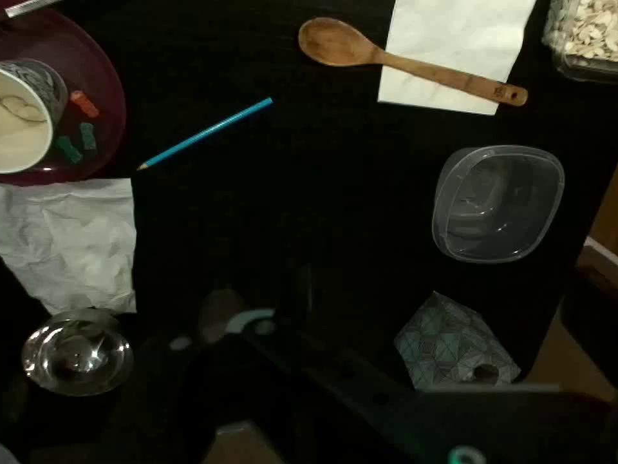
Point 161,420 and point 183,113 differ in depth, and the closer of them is point 161,420.
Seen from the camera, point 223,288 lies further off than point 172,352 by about 54.2cm.
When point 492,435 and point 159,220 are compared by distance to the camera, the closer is point 492,435.
